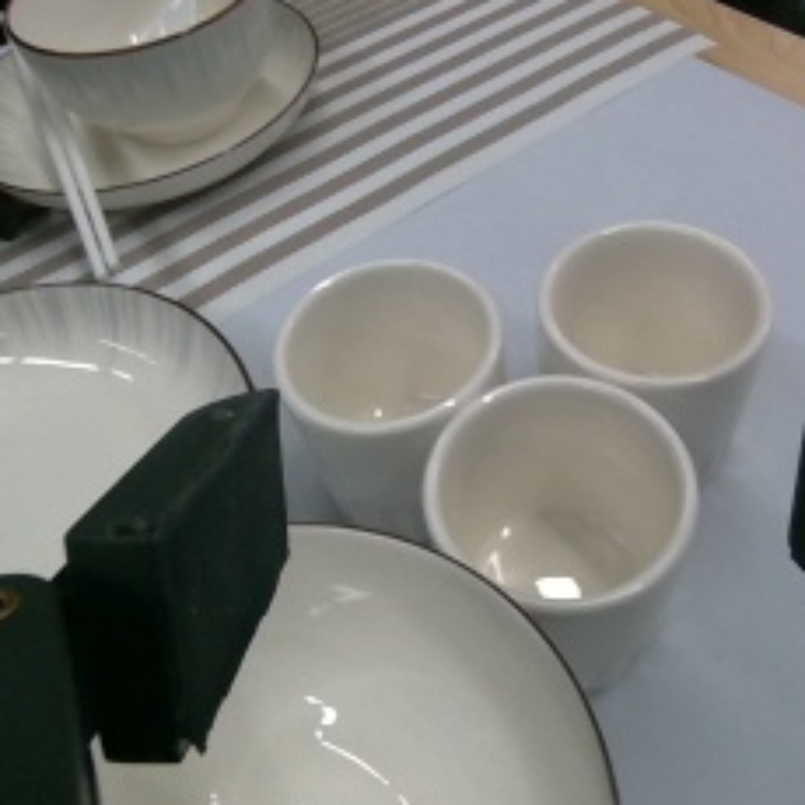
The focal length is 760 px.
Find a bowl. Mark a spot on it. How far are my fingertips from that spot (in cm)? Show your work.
Where the fingertips would meet: pixel (537, 436), depth ≈ 11.2 cm
Bowl: pixel (155, 85), depth ≈ 32.3 cm
Forward = object depth − fingertip depth = 32.3 − 11.2 = 21.1 cm
Right of the fingertips ≈ -14.6 cm
Down from the fingertips ≈ -13.7 cm
Total distance = √(forward² + right² + down²) = √(21.1² + (-14.6)² + (-13.7)²) = 29.1 cm
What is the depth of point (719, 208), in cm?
33.0
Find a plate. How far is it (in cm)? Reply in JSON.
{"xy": [8, 166], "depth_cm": 36.9}
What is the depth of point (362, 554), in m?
0.159
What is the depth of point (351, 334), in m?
0.236
